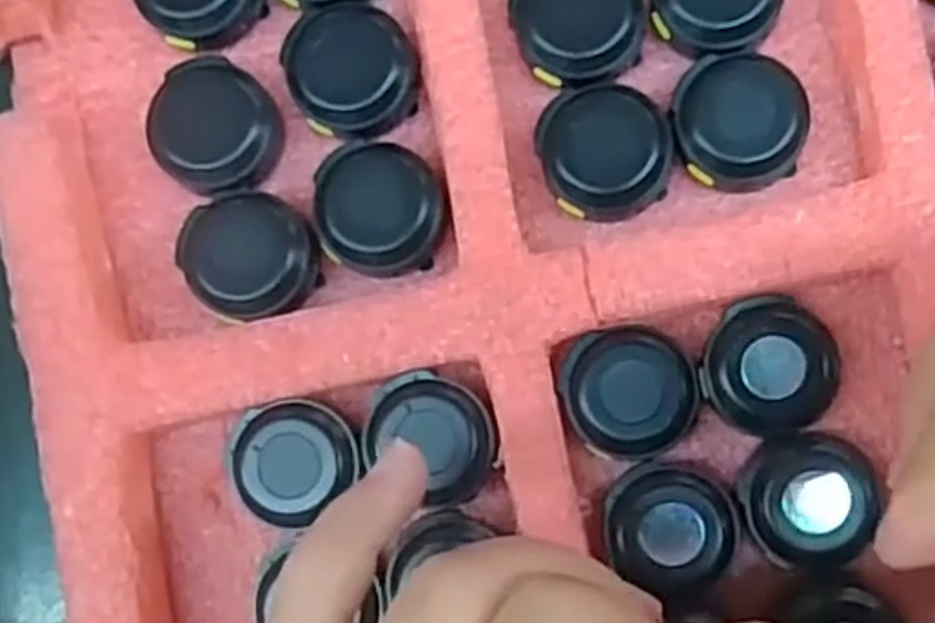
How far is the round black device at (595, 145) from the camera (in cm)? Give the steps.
Opposite edges: (536, 153), (673, 153)
Real size ≈ 3.1 cm
Size in the image = 673 − 536 = 137 px
Focal length ≈ 1030 px
Distance from the camera = focal length × real size / size in the image = 1030 × 3.1 / 137 = 23.3 cm
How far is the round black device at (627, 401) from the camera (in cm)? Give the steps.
Opposite edges: (558, 392), (699, 393)
Real size ≈ 3.2 cm
Size in the image = √((699 − 558)² + (393 − 392)²) = 141 px
Distance from the camera = focal length × real size / size in the image = 1030 × 3.2 / 141 = 23.4 cm
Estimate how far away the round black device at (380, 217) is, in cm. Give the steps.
Opposite edges: (313, 211), (449, 211)
Real size ≈ 3.1 cm
Size in the image = 449 − 313 = 136 px
Distance from the camera = focal length × real size / size in the image = 1030 × 3.1 / 136 = 23.5 cm
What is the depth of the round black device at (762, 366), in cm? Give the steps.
Opposite edges: (771, 294), (771, 438)
Real size ≈ 3.2 cm
Size in the image = 438 − 294 = 144 px
Distance from the camera = focal length × real size / size in the image = 1030 × 3.2 / 144 = 22.9 cm
